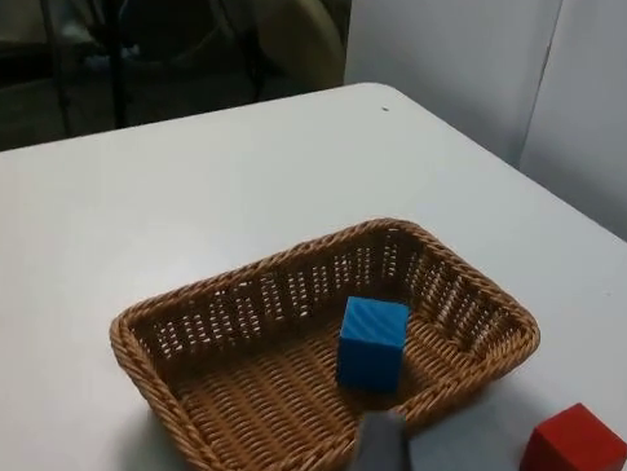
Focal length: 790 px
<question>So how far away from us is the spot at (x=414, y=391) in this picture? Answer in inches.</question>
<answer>24.3in, roughly.</answer>
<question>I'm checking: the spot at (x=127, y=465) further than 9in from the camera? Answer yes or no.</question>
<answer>Yes.</answer>
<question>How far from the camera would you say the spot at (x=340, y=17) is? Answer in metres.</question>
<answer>Estimated at 2.008m.</answer>
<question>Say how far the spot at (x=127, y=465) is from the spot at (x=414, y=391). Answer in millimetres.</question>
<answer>Around 223mm, point to point.</answer>
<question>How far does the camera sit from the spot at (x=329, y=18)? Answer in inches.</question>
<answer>78.8in from the camera.</answer>
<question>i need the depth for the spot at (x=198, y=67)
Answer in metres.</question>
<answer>Roughly 2.951m from the viewpoint.</answer>
